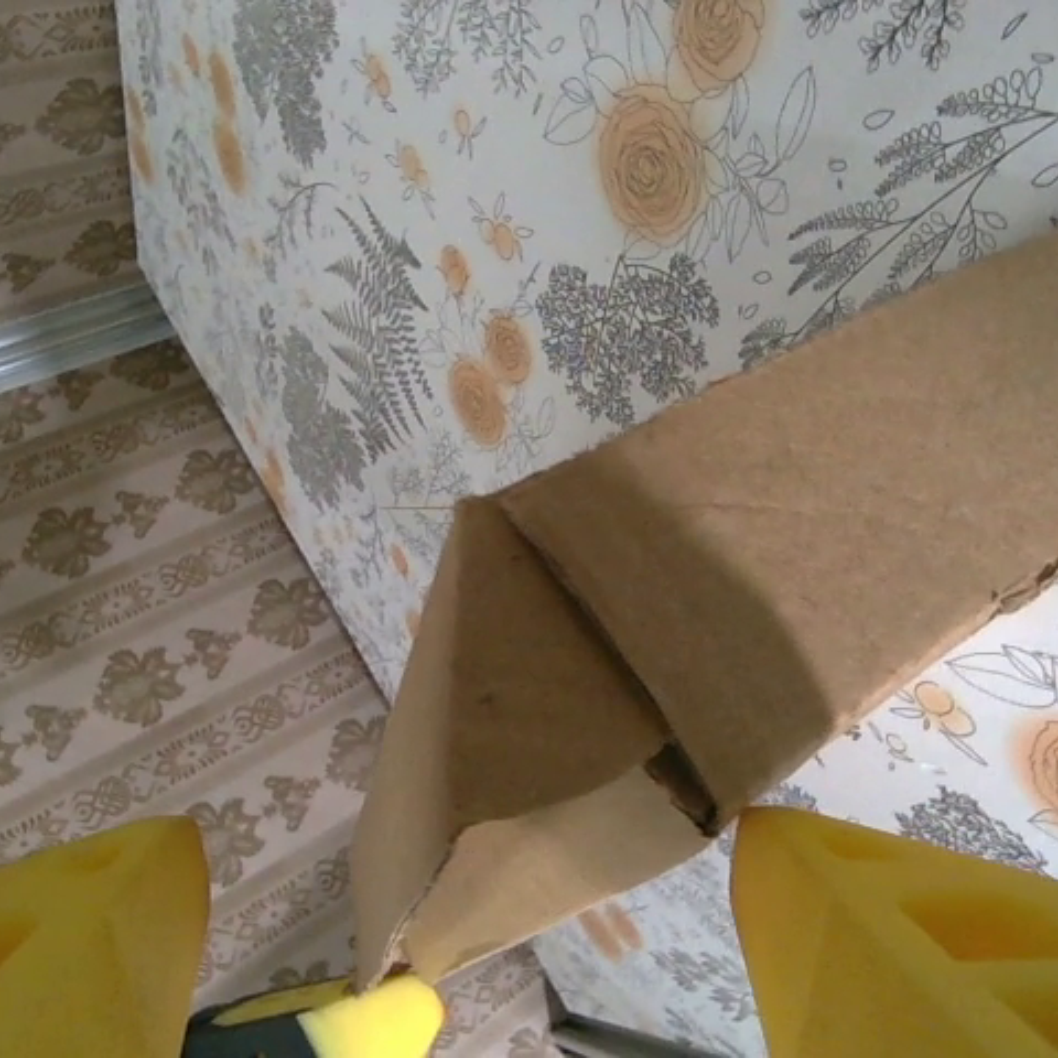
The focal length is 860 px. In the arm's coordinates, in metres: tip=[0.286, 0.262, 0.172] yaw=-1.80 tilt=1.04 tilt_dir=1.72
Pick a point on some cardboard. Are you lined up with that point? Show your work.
Cardboard: at (671, 611)
Where the gripper would land if lowered vertically: right of the image
Error right in the image ≈ -0.007 m
Error up in the image ≈ 0.015 m
Image right, in the arm's axes = (cos(yaw), sin(yaw)) = (cos(-1.80), sin(-1.80)) = (-0.227, -0.974)
Image up, in the arm's axes = (-sin(yaw), cos(yaw)) = (0.974, -0.227)
Move = error right · image right + error up · image up = -0.007 · (-0.227, -0.974) + 0.015 · (0.974, -0.227) = (0.016, 0.003) m
Target = tip + move = (0.286, 0.262) + (0.016, 0.003) = (0.302, 0.265) m
Length of the move = √(0.016² + 0.003²) = 0.016 m
Lined up (within 0.02 m)? 0.016 < 0.02, so yes
